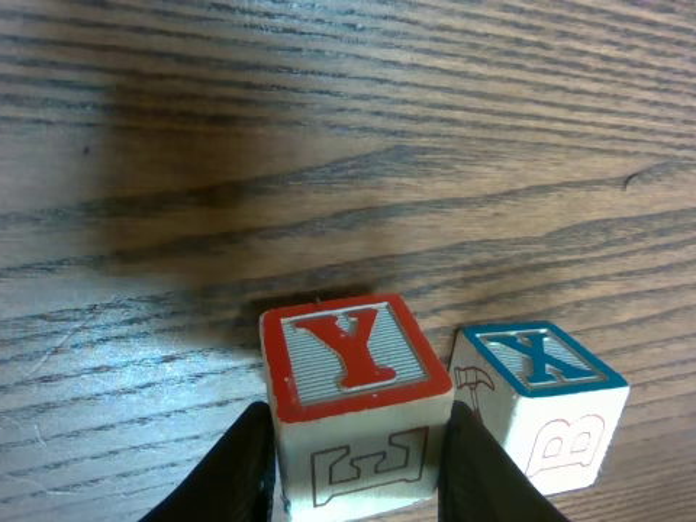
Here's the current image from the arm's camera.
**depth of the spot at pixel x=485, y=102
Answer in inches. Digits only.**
4.0

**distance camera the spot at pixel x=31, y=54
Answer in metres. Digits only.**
0.077

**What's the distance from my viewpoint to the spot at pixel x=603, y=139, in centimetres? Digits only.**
11.3

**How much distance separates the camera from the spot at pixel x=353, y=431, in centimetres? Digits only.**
8.0

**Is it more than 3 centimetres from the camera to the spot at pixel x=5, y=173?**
yes

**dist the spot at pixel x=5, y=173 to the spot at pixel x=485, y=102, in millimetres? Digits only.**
94

